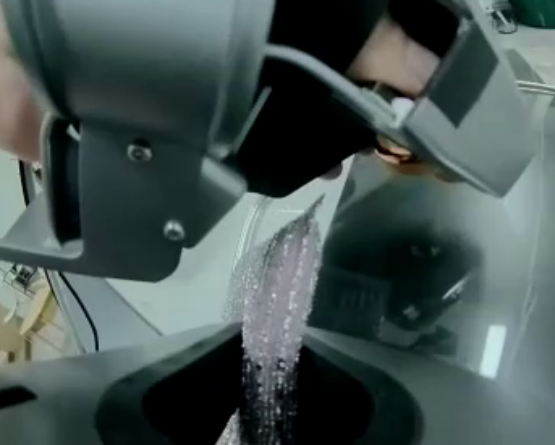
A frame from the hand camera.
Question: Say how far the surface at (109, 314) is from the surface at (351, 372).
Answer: Approximately 327 millimeters.

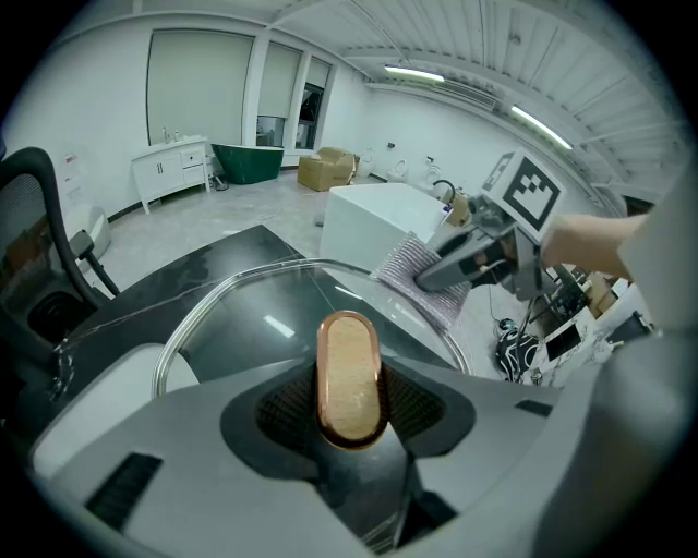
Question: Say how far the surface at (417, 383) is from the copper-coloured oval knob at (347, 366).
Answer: Approximately 39 millimeters.

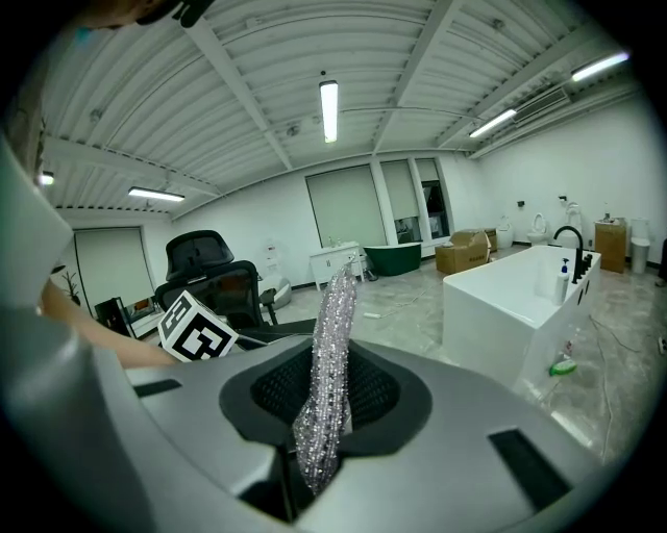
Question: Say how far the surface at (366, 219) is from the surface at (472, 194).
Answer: Approximately 2999 millimeters.

